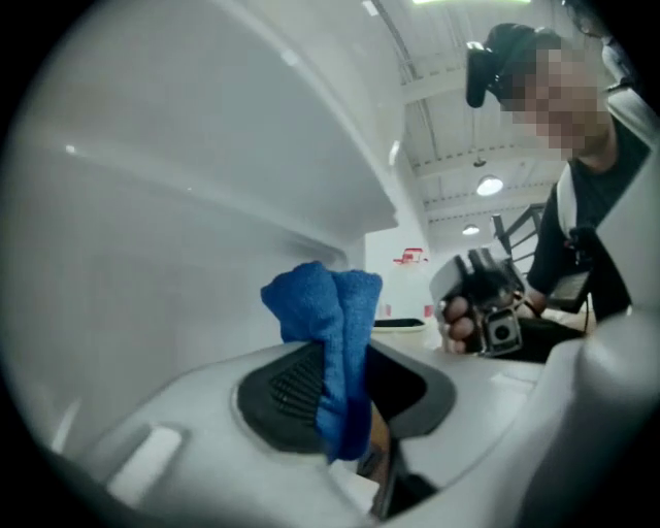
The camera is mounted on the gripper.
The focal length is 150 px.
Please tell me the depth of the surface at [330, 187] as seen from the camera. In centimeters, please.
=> ~9.0 centimeters
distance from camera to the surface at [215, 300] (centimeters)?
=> ~14.9 centimeters
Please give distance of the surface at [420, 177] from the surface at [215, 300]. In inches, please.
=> ~131.2 inches
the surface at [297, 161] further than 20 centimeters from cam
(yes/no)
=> No
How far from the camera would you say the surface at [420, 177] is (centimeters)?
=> ~246.3 centimeters
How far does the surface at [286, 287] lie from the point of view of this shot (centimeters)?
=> ~9.6 centimeters
